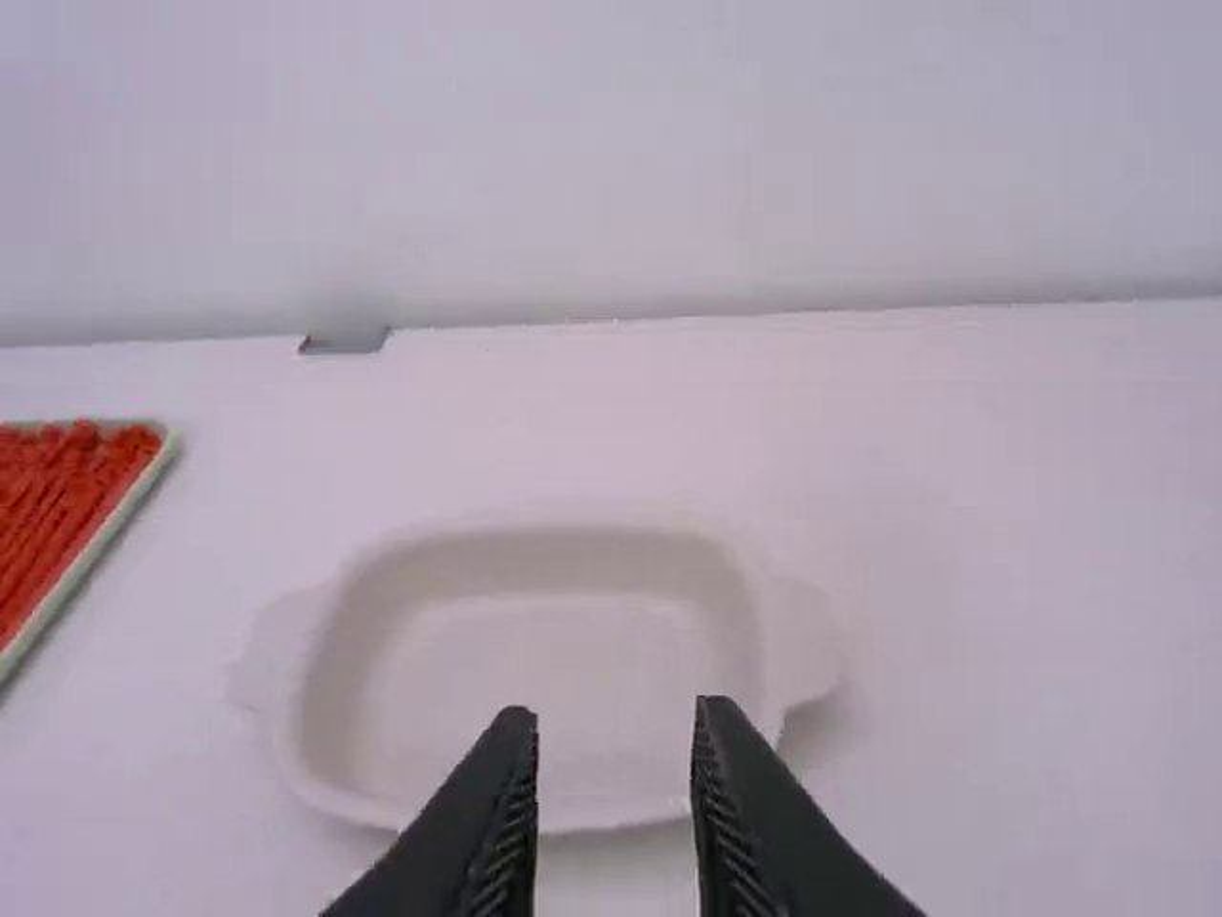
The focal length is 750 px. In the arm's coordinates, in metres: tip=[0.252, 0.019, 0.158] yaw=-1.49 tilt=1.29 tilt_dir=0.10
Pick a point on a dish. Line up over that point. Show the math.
Dish: at (543, 551)
Where the gripper would land: below the picture
Offset right in the picture ≈ -0.048 m
Offset up in the picture ≈ 0.193 m
Picture right, in the arm's axes = (cos(yaw), sin(yaw)) = (cos(-1.49), sin(-1.49)) = (0.081, -0.997)
Picture up, in the arm's axes = (-sin(yaw), cos(yaw)) = (0.997, 0.081)
Move = offset right · picture right + offset up · picture up = -0.048 · (0.081, -0.997) + 0.193 · (0.997, 0.081) = (0.189, 0.063) m
New position = tip + move = (0.252, 0.019) + (0.189, 0.063) = (0.441, 0.082) m
Distance to move = √(0.189² + 0.063²) = 0.199 m
Lined up before the move (within 0.02 m)? 0.199 ≥ 0.02, so no
